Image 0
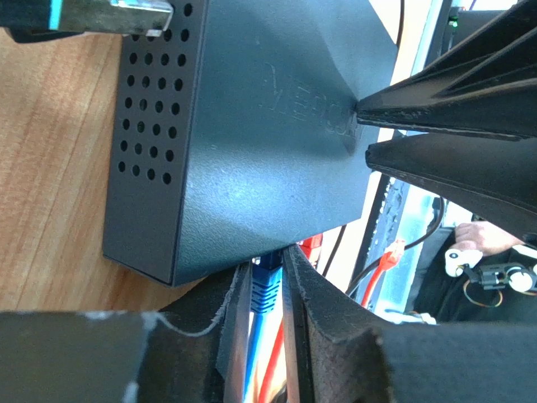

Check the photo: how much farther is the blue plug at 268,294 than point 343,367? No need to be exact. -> Roughly 0.09 m
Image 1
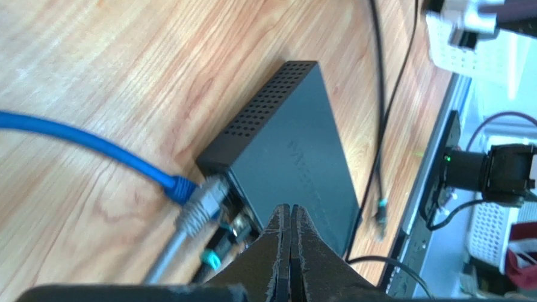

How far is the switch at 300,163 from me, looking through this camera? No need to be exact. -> Roughly 0.25 m
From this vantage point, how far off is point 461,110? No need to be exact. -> Roughly 0.69 m
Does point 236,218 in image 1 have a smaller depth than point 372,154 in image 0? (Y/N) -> N
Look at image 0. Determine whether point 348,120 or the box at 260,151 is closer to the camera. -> The box at 260,151
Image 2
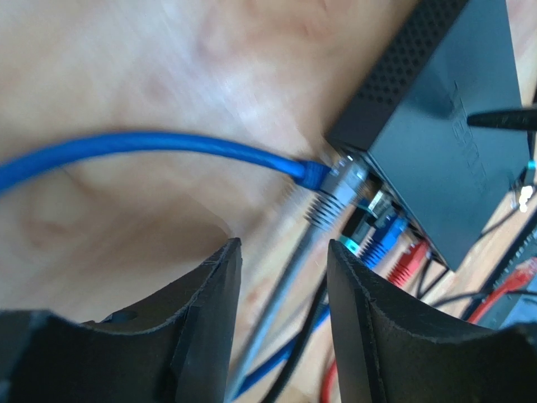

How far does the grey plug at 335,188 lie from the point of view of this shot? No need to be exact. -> Roughly 0.15 m
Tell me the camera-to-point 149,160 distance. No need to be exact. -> Roughly 0.12 m
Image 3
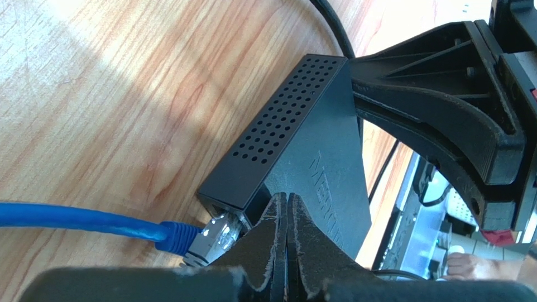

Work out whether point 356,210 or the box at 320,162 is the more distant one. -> Point 356,210
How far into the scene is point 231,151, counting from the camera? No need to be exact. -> Roughly 0.16 m
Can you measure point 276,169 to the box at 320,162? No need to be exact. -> Roughly 0.04 m
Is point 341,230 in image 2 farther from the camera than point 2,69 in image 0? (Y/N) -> Y
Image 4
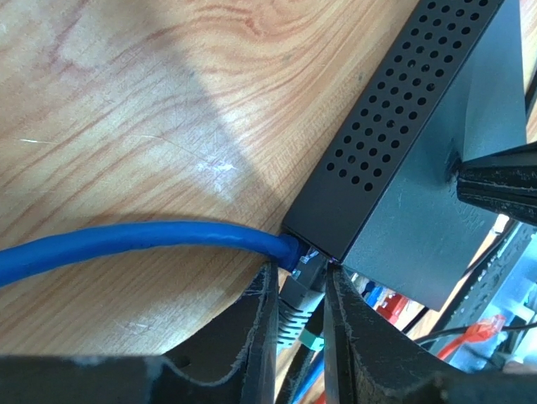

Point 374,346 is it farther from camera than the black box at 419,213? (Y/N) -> N
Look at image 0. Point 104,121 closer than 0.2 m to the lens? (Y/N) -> Y
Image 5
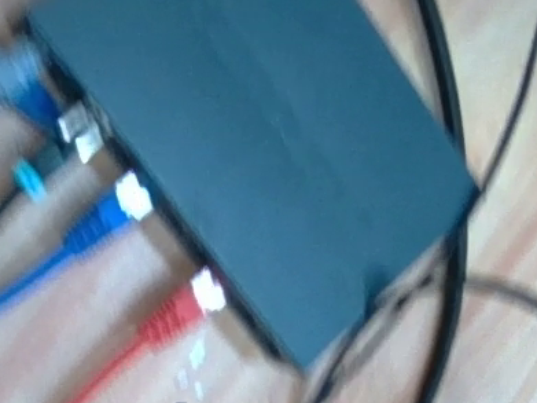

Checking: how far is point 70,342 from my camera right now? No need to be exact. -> Roughly 0.31 m
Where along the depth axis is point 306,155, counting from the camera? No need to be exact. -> Roughly 0.33 m
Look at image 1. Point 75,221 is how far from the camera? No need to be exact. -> Roughly 0.16 m
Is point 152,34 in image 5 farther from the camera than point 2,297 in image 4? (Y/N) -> Y
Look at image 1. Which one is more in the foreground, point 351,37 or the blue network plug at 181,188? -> The blue network plug at 181,188
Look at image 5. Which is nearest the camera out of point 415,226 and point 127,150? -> Point 127,150
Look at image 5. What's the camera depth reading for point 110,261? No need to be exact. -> Roughly 0.32 m
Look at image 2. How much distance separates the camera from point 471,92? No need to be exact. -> Roughly 0.17 m
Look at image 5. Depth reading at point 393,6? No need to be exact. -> Roughly 0.37 m
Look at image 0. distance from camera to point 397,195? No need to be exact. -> Roughly 0.42 m
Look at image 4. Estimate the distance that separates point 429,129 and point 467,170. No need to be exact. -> Roughly 0.04 m
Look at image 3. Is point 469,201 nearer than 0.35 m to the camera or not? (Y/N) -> Y
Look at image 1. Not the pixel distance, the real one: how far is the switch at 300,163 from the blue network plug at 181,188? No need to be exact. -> Roughly 0.08 m
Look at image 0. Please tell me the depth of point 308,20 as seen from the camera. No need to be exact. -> Roughly 0.11 m
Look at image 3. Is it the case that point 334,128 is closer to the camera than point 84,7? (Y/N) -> N
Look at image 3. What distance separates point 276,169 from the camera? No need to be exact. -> Roughly 0.15 m
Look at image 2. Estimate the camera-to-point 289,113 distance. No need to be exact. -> Roughly 0.14 m
